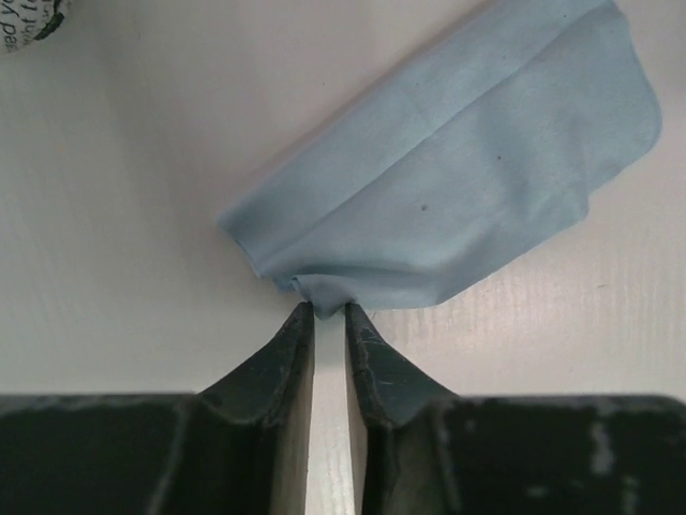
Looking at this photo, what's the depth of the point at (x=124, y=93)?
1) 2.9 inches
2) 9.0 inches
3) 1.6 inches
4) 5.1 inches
4)

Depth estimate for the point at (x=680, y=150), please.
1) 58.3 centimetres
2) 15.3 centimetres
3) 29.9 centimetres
2)

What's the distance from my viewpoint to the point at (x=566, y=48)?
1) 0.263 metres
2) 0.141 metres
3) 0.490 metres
2)

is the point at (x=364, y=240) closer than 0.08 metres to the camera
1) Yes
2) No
2)

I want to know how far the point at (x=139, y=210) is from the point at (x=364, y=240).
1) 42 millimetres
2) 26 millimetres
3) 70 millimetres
3)

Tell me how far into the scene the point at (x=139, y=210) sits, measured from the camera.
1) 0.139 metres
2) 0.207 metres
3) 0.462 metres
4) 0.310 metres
1)

